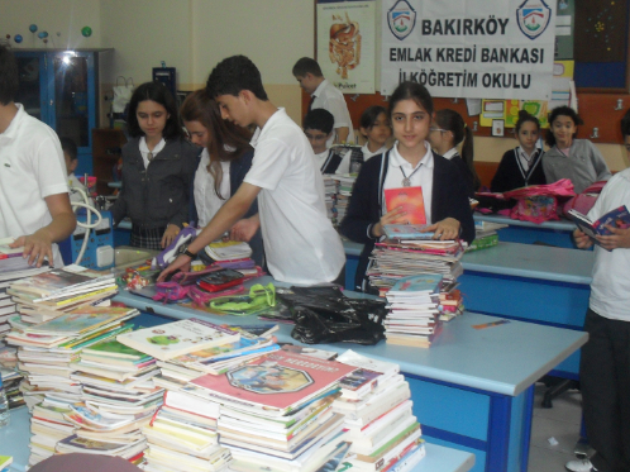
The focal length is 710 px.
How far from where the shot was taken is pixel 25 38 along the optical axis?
28.8ft

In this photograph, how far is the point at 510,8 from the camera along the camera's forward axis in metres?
6.36

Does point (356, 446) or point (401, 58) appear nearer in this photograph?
point (356, 446)

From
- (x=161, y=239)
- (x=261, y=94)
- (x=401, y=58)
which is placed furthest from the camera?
(x=401, y=58)

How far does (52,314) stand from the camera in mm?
1864

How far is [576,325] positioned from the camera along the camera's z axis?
3.41 metres

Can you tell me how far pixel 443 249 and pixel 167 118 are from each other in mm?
1771

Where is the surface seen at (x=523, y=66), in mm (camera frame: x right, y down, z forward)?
(1848, -1507, 6397)

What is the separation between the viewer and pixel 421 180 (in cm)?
283

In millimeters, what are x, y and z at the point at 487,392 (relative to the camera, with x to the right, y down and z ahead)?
(499, 454, 2086)

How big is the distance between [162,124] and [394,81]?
12.9 feet

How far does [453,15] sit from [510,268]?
3.94 meters

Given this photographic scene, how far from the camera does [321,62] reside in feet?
24.7

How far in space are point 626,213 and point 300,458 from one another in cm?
177

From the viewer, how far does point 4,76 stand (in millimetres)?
2338

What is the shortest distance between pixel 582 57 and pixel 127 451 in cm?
574

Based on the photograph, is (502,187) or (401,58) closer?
(502,187)

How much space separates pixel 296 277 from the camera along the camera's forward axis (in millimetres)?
2901

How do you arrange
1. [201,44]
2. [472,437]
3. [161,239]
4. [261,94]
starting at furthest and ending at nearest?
[201,44]
[161,239]
[261,94]
[472,437]

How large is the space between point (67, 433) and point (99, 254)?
160 cm

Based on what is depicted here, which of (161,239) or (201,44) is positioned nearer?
(161,239)

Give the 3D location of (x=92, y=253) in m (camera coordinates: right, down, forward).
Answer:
(-0.99, 0.08, 3.16)

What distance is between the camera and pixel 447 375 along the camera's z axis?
2071 millimetres
